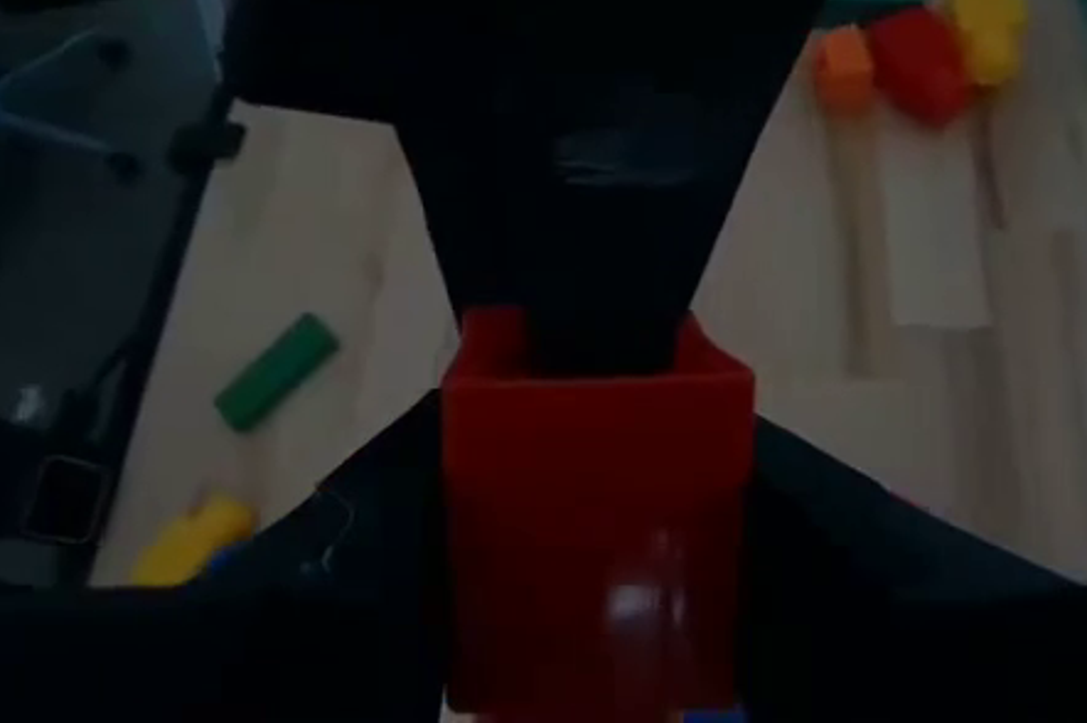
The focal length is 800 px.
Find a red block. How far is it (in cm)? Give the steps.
Position in the image: (920, 72)
Edge pixels: (901, 14), (938, 126)
Size in the image = sqrt((938 - 901)^2 + (126 - 14)^2) = 118 px
Actual size ≈ 6.5 cm
Depth = focal length * actual size / size in the image = 800 * 6.5 / 118 = 44.1 cm
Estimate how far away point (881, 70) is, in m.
0.431
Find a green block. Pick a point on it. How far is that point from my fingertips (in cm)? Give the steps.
Where the fingertips would meet: pixel (584, 419), depth ≈ 10.9 cm
Green block: pixel (303, 350), depth ≈ 46.2 cm
Forward = object depth - fingertip depth = 46.2 - 10.9 = 35.3 cm
Right of the fingertips ≈ -12.8 cm
Down from the fingertips ≈ 2.0 cm
Straight-line distance = sqrt(forward^2 + right^2 + down^2) = sqrt(35.3^2 + (-12.8)^2 + 2.0^2) = 37.6 cm
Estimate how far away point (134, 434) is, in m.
0.488
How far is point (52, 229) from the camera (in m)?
0.601
